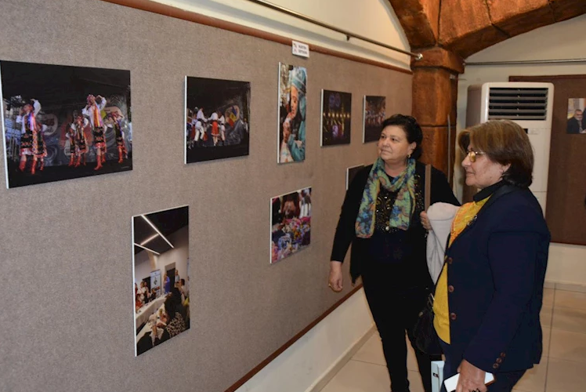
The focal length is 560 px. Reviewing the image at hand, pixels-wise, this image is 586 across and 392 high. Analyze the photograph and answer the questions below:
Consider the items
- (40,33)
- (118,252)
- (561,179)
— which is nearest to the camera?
(40,33)

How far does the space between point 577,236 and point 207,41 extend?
13.8ft

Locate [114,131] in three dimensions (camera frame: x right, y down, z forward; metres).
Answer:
(-0.49, -0.18, 1.52)

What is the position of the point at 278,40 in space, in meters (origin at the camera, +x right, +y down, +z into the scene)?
(-0.06, -0.64, 2.32)

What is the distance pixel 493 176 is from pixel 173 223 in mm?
1005

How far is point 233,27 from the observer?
6.58 feet

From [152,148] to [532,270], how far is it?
1.15 meters

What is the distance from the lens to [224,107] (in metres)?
1.98

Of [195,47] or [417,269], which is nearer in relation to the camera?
[195,47]

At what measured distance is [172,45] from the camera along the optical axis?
1.72 m

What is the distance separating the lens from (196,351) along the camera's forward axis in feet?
6.50

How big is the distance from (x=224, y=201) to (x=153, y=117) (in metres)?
0.50

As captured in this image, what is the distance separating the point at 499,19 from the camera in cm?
410

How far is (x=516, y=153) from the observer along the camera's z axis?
168 centimetres

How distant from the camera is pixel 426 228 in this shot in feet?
7.65

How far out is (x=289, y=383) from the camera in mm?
2747

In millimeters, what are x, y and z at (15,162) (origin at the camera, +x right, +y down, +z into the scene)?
(-621, -74, 1242)

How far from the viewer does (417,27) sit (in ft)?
13.2

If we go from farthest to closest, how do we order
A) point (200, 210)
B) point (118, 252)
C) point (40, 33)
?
point (200, 210)
point (118, 252)
point (40, 33)

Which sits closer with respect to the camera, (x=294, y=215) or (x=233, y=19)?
(x=233, y=19)

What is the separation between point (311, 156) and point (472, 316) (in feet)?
4.29

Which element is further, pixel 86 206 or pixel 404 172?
pixel 404 172

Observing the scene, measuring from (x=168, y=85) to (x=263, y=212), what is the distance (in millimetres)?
802
